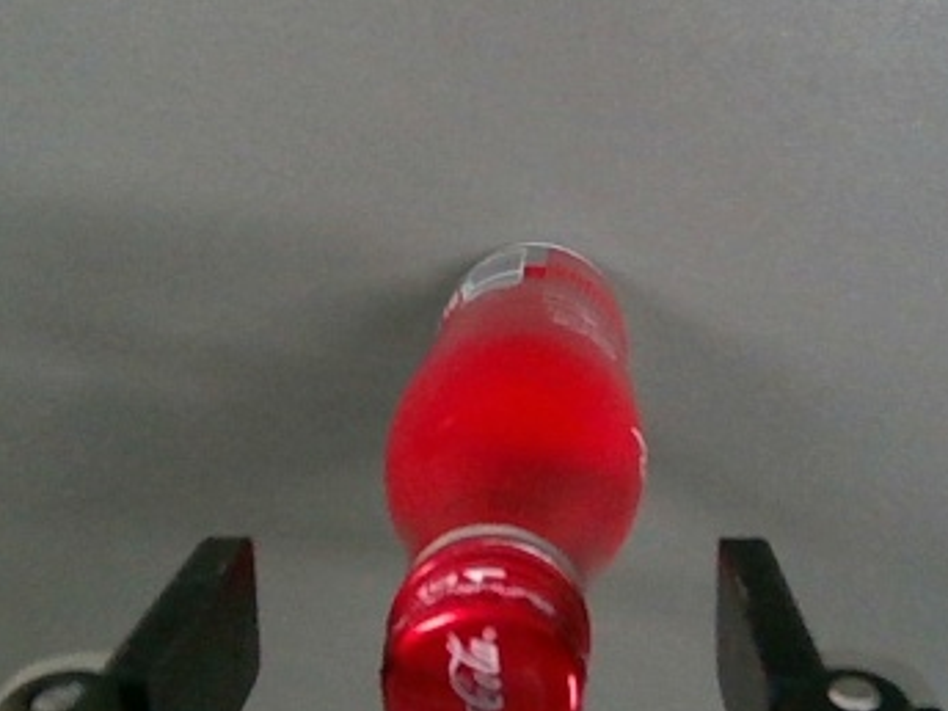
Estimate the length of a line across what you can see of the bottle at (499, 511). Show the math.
Actual size ≈ 4.3 cm
Endpoints: (391, 509), (633, 515)
Size in the image = √((633 - 391)² + (515 - 509)²) = 242 px
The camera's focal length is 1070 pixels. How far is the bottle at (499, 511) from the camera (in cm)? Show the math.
Depth = focal length · actual size / size in the image = 1070 · 4.3 / 242 = 19.0 cm
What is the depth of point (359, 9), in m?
0.30
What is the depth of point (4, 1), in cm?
30.1
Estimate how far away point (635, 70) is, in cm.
30.5
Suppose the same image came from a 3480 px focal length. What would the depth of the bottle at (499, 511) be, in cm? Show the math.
Depth = focal length · actual size / size in the image = 3480 · 4.3 / 242 = 61.8 cm
